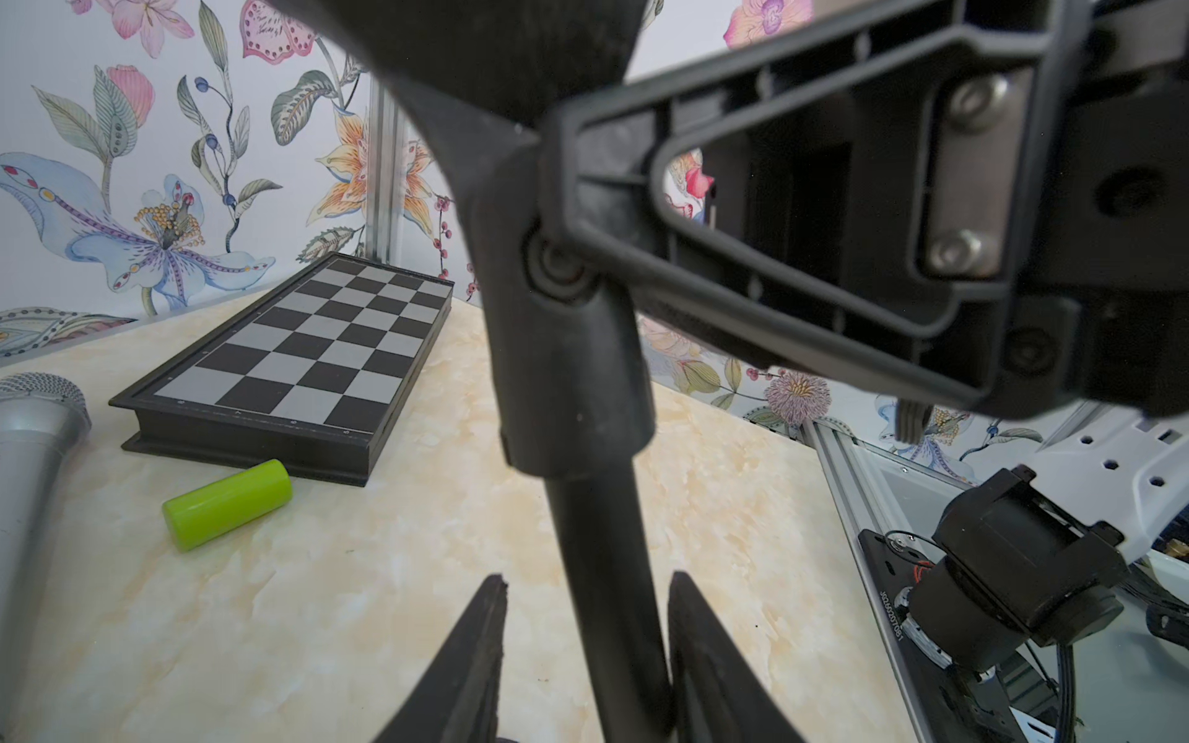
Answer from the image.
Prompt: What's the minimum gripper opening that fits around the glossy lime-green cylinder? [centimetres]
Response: 2.9

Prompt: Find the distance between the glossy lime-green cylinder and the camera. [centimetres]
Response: 24.9

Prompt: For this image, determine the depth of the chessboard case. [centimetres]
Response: 36.9

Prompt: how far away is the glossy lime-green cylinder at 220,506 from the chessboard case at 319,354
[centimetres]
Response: 15.0

